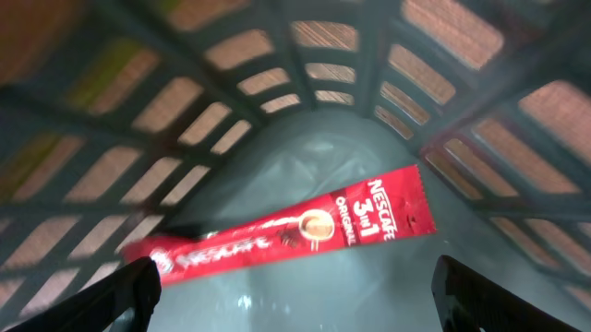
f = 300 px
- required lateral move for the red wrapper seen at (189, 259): left
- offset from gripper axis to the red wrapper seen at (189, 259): 5.4 centimetres to the left, 3.9 centimetres down
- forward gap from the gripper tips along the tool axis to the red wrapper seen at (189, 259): 4.7 centimetres
